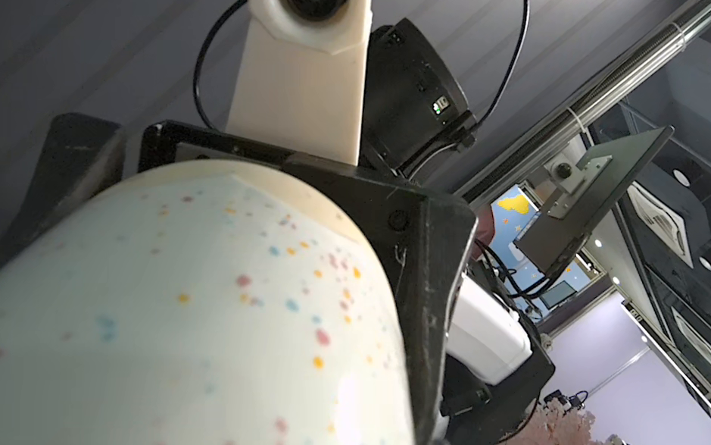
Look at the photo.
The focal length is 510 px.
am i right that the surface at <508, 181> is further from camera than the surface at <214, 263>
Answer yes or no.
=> yes
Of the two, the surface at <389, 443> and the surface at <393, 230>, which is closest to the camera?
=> surface at <389, 443>
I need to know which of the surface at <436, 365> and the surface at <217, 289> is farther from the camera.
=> surface at <436, 365>
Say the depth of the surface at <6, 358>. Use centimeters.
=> 5.9
